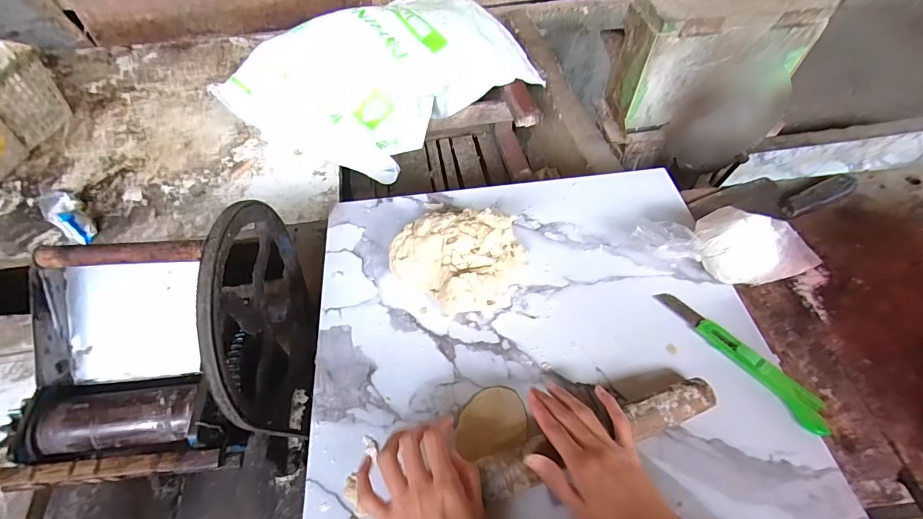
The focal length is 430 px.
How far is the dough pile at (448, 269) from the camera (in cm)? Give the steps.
Opposite edges: (388, 262), (526, 262)
True size across the line of sight: about 16.6 cm
Size in pixels = 526 - 388 = 138 px
Distance = focal length * true size / size in pixels = 430 * 16.6 / 138 = 51.7 cm
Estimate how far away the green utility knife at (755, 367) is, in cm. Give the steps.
Opposite edges: (669, 294), (831, 434)
True size across the line of sight: about 23.1 cm
Size in pixels = sqrt((831 - 669)^2 + (434 - 294)^2) = 214 px
Distance = focal length * true size / size in pixels = 430 * 23.1 / 214 = 46.4 cm
